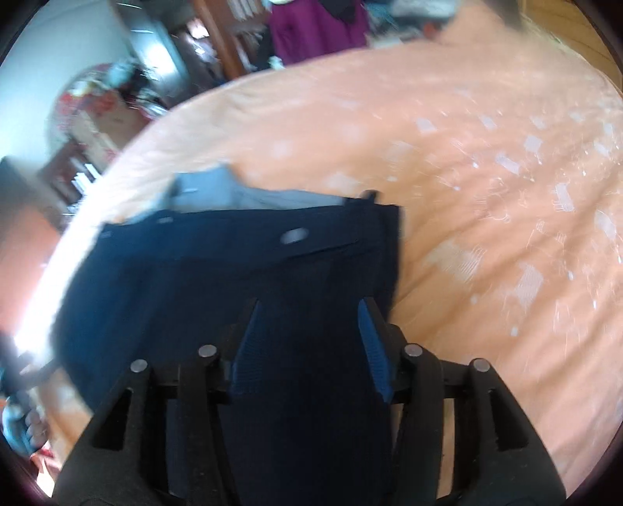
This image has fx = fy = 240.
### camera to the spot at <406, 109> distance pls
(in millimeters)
346 millimeters

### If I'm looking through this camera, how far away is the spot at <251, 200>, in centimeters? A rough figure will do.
28 centimeters

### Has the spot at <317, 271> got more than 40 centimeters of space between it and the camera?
no

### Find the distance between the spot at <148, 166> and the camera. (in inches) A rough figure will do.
22 inches

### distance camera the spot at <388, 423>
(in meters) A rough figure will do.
0.12 meters

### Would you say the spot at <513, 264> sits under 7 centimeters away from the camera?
no

